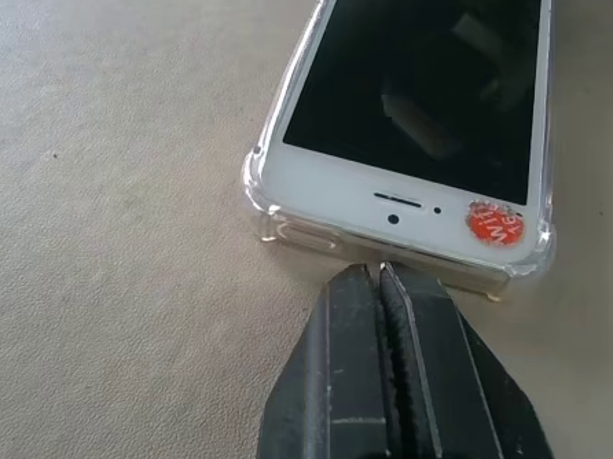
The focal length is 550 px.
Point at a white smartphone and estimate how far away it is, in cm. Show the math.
Location: (403, 142)
Opposite edges: (274, 106), (547, 106)
Size in pixels = 547 − 274 = 273 px
Real size ≈ 6.1 cm
Distance from the camera = focal length × real size / size in pixels = 550 × 6.1 / 273 = 12.3 cm
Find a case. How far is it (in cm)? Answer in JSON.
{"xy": [275, 224], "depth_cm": 10.3}
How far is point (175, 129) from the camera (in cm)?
12.2
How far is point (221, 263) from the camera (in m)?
0.105
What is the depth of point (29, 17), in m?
0.138
